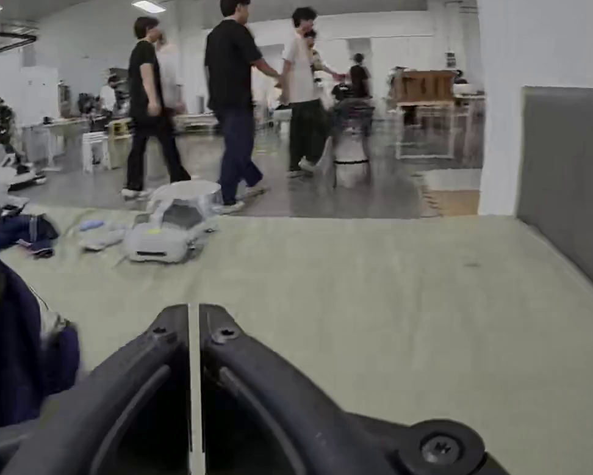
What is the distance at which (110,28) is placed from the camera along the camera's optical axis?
5988 mm

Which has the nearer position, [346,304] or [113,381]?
[113,381]

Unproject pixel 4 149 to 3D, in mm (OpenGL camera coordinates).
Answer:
(-3456, 908, -3019)

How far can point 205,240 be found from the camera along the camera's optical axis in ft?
3.013

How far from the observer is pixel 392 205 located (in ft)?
9.010

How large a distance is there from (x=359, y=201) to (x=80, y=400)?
2.912 meters

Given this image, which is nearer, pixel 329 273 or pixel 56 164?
pixel 329 273

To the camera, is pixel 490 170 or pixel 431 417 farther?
pixel 490 170

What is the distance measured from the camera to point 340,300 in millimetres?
666

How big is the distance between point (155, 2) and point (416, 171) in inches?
269.99

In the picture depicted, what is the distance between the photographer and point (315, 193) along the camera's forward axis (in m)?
3.172

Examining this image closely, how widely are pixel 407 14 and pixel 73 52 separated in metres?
7.623

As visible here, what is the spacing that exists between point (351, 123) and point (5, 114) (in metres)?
3.981

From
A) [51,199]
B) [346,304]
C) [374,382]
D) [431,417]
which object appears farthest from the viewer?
[51,199]

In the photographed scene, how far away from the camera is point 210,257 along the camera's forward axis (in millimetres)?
820

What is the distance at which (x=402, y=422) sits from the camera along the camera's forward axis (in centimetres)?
40.4

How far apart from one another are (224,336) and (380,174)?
379.8 cm

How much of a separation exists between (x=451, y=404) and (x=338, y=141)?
286.7 centimetres

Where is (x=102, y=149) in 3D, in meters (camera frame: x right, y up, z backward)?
(-2.545, 1.115, -3.975)

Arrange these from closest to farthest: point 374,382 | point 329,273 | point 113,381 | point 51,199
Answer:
point 113,381, point 374,382, point 329,273, point 51,199

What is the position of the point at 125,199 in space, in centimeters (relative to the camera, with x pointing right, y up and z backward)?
(-153.6, 30.4, -286.3)

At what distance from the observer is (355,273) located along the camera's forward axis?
0.755 m

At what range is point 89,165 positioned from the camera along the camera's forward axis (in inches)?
150.90
